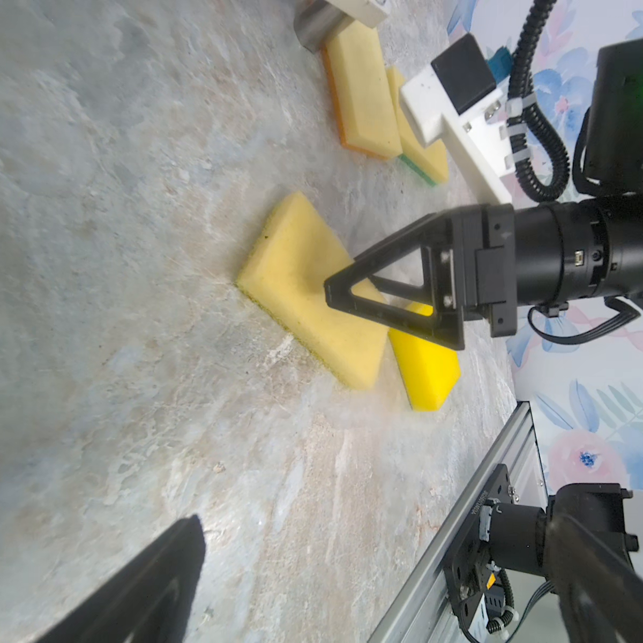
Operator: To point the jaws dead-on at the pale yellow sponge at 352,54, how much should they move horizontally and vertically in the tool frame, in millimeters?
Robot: left 13 mm and up 145 mm
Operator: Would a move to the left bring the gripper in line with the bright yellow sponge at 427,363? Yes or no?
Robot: no
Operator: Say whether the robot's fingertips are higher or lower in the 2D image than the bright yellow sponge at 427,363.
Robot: lower
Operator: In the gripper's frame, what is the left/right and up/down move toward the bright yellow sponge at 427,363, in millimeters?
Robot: right 50 mm and down 79 mm
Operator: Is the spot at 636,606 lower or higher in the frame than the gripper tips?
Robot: lower
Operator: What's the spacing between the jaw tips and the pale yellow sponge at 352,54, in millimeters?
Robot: 332 mm
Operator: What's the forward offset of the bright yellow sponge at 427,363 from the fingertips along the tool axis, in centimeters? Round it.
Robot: 21 cm
